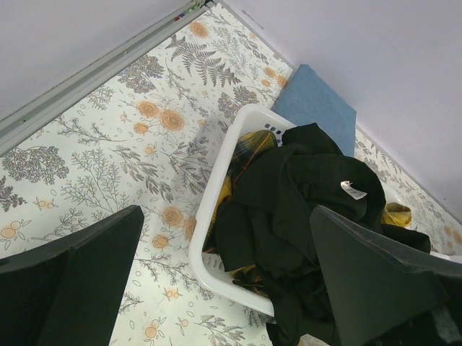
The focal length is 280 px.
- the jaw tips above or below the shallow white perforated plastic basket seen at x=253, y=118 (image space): below
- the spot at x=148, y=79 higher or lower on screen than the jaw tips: higher
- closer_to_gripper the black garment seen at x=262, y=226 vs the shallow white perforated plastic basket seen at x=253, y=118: the black garment
